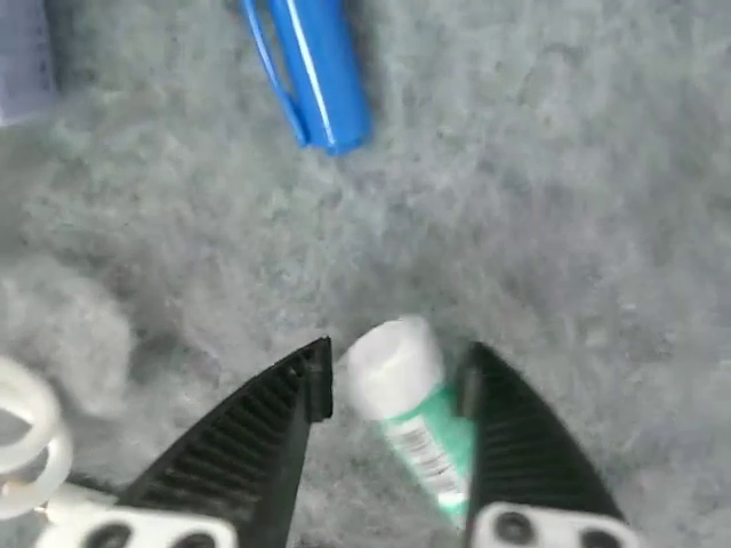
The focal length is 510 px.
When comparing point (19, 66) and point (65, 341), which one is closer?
point (19, 66)

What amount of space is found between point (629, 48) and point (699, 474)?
113 mm

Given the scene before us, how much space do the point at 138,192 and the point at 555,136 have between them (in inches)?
3.49

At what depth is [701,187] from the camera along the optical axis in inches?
4.29

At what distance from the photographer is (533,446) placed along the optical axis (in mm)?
94

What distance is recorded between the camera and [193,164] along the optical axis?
0.357ft

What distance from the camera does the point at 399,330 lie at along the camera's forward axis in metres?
0.114

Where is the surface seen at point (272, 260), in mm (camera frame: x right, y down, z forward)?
(-24, -3, 118)

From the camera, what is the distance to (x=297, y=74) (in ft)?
0.294

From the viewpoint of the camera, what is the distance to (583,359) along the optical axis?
0.127 m

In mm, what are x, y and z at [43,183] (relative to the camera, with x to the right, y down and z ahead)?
(-71, -20, 111)

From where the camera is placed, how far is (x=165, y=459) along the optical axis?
0.087 m

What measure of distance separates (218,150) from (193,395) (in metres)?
0.065

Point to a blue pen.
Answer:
[318, 74]

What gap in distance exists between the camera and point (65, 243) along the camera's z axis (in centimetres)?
11.7

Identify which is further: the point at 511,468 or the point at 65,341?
the point at 65,341

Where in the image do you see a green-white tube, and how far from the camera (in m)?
[402, 404], 0.112 m

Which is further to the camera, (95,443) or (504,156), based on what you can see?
(95,443)

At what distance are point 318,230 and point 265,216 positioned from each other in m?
0.012
